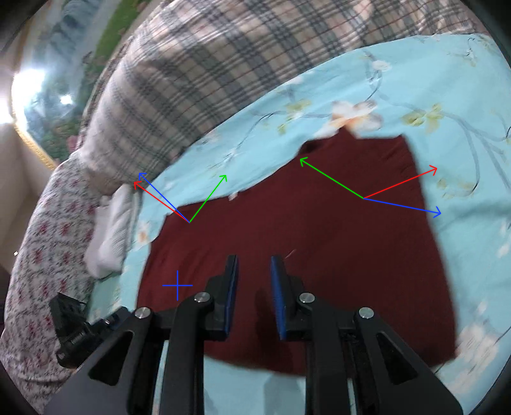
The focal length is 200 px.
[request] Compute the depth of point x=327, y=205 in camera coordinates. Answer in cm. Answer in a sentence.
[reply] Seen from the camera, point x=327, y=205 lies at a depth of 18.0 centimetres.
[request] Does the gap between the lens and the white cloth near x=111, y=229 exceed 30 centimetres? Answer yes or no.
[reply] yes
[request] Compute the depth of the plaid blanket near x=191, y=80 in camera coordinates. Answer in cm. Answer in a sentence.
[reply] The plaid blanket near x=191, y=80 has a depth from the camera of 33.8 centimetres.
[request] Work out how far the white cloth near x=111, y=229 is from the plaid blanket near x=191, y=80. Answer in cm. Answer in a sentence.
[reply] Going straight from the white cloth near x=111, y=229 to the plaid blanket near x=191, y=80 covers 53.9 centimetres.
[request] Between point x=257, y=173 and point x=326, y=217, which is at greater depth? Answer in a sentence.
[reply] Checking point x=257, y=173 against point x=326, y=217, the farther from the camera turns out to be point x=257, y=173.
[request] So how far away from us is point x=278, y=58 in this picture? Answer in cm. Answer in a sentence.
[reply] In camera coordinates, point x=278, y=58 has a depth of 30.3 centimetres.
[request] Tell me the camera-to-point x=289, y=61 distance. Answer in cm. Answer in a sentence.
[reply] Seen from the camera, point x=289, y=61 lies at a depth of 30.5 centimetres.
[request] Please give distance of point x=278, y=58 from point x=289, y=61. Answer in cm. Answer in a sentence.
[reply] The real-world distance between point x=278, y=58 and point x=289, y=61 is approximately 2.3 centimetres.
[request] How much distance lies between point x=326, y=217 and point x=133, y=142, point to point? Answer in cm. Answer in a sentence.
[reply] A straight line from point x=326, y=217 to point x=133, y=142 would be 54.2 centimetres long.
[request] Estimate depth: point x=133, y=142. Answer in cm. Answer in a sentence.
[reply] The distance from the camera to point x=133, y=142 is 45.8 centimetres.
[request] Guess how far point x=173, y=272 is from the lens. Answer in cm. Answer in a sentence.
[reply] The distance from the camera to point x=173, y=272 is 27.7 centimetres.
